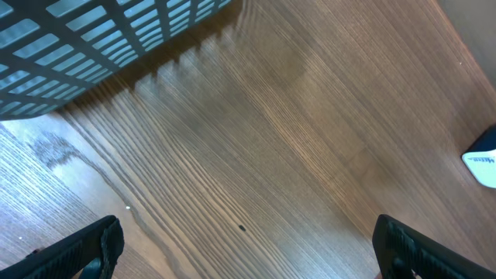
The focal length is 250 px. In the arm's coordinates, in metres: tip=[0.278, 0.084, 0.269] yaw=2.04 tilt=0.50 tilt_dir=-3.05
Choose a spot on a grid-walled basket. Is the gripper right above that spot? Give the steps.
Grid-walled basket: at (71, 39)
Where the gripper would land: (209, 163)
Gap right in the image ≈ -0.108 m
Gap up in the image ≈ 0.106 m
Image right, in the arm's axes = (cos(yaw), sin(yaw)) = (cos(2.04), sin(2.04)) = (-0.452, 0.892)
Image up, in the arm's axes = (-sin(yaw), cos(yaw)) = (-0.892, -0.452)
Move = gap right × image right + gap up × image up = -0.108 × (-0.452, 0.892) + 0.106 × (-0.892, -0.452) = (-0.046, -0.144) m
New position = tip + move = (0.278, 0.084) + (-0.046, -0.144) = (0.232, -0.060) m
Length of the move = √((-0.046)² + (-0.144)²) = 0.151 m
Lined up (within 0.02 m)? 0.151 ≥ 0.02, so no
